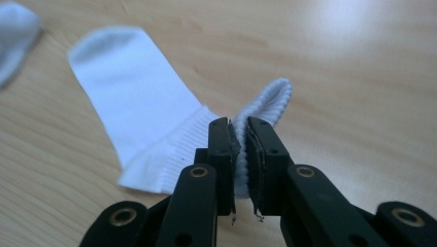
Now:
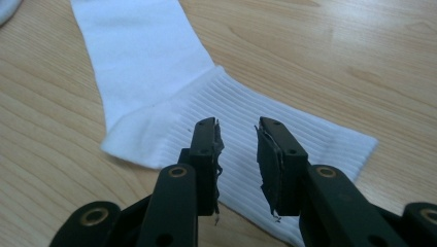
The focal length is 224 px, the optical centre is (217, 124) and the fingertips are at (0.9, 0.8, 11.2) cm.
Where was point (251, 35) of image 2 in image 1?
[214, 74]
